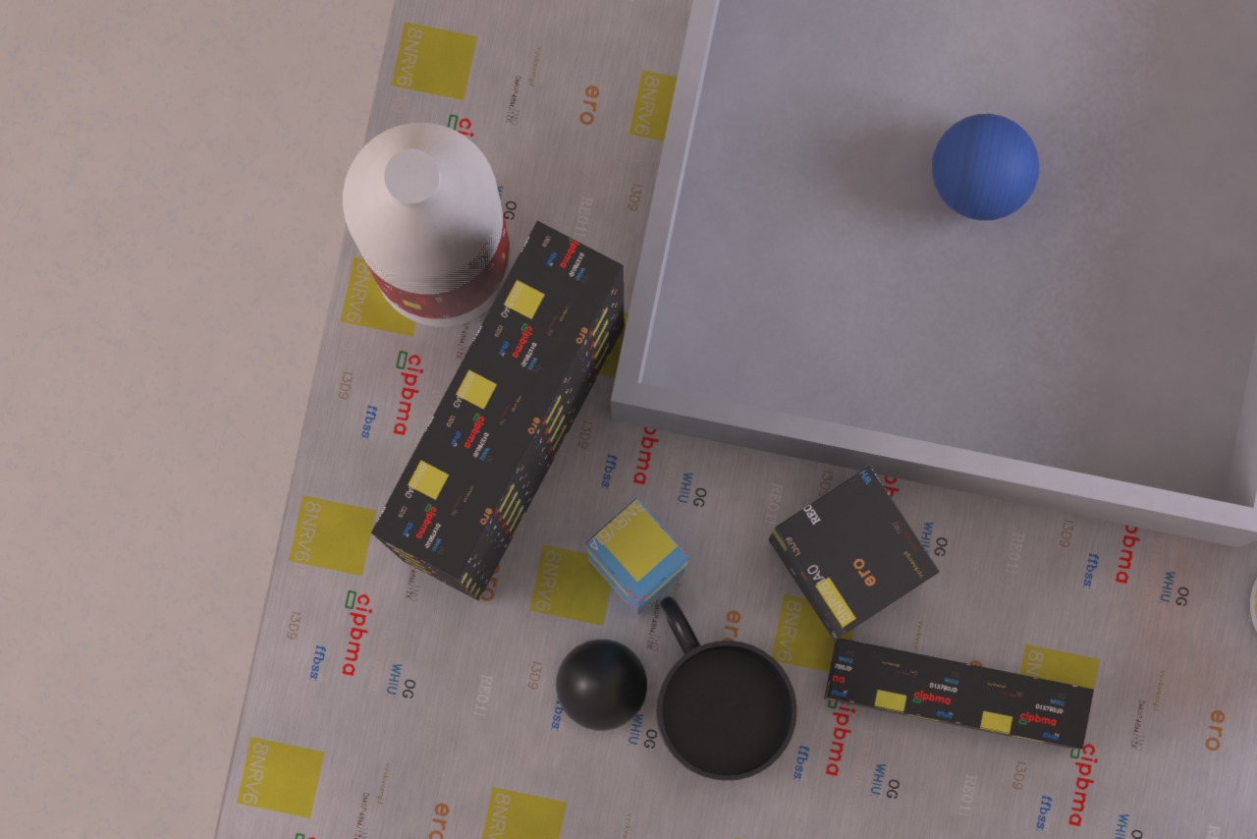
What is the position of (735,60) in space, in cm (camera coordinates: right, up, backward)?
(6.8, 22.8, -223.5)

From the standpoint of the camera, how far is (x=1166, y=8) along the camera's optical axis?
223.9cm

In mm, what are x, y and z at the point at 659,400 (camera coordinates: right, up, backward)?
(18, 11, -2097)

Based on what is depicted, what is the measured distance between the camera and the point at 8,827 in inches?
113.65

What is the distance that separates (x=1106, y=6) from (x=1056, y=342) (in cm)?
21.8

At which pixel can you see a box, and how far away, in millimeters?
(636, 556), 2020 millimeters

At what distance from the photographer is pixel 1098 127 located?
2.231 meters

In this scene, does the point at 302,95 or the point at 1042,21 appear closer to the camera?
the point at 1042,21

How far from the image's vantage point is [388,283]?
2.069 metres

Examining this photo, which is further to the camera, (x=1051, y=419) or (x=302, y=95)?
(x=302, y=95)

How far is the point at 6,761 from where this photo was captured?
289.2 centimetres

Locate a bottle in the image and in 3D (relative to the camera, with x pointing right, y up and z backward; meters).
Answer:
[428,223], at (-0.111, 0.108, -1.951)

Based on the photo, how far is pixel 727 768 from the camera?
219.1cm

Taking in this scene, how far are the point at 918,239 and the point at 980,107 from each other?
0.093 metres

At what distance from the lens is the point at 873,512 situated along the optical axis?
2082 mm

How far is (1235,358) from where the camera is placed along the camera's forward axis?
2.217m

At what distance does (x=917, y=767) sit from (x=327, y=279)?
91.5 cm

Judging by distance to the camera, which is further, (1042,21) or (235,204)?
(235,204)

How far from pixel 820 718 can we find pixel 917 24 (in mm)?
444
